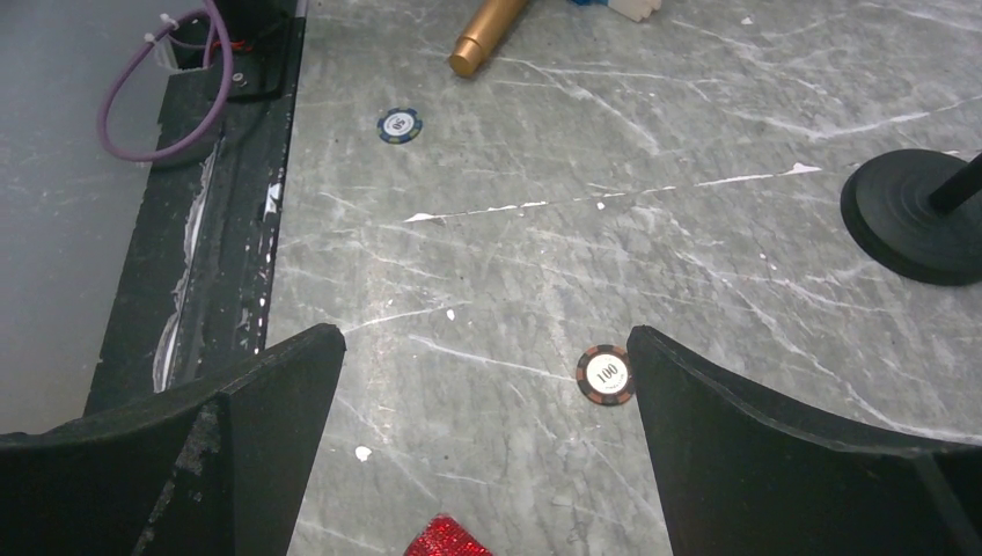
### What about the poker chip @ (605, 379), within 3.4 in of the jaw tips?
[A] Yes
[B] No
[B]

